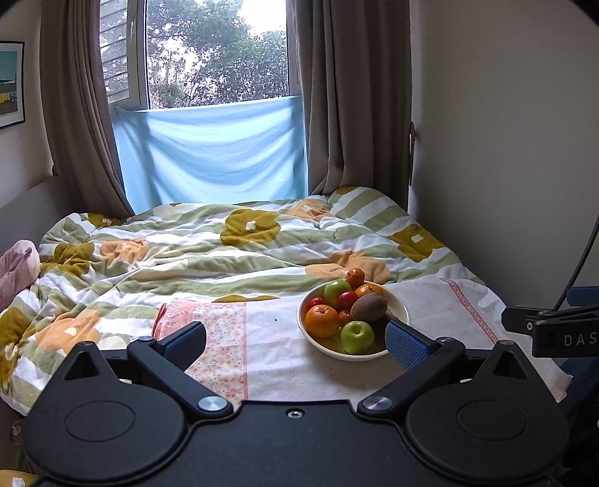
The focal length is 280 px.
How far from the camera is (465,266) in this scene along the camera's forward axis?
3.726 feet

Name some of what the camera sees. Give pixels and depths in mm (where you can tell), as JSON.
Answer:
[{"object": "blue sheet", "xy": [213, 150], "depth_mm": 1506}, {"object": "window", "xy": [217, 53]}]

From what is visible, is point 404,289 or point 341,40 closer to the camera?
point 404,289

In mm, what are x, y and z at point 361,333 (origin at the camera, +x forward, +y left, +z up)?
(404, -99, -111)

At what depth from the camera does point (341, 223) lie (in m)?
1.158

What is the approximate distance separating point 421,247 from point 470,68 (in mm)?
847

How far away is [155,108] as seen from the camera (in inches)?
52.65

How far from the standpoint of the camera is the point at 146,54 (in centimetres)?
114.5

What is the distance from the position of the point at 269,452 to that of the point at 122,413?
0.036 m

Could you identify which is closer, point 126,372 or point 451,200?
point 126,372

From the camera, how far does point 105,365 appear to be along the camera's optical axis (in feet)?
0.223

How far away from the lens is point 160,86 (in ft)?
4.194

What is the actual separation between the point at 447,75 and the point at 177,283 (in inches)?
58.98

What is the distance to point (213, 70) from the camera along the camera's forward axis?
4.255 feet

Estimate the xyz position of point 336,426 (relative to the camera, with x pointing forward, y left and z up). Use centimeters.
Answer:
(5.5, -0.9, -3.8)

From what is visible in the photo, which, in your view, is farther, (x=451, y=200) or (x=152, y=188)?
(x=152, y=188)

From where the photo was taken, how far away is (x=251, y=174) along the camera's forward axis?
5.287 ft

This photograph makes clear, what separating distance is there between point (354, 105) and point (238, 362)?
1.293m
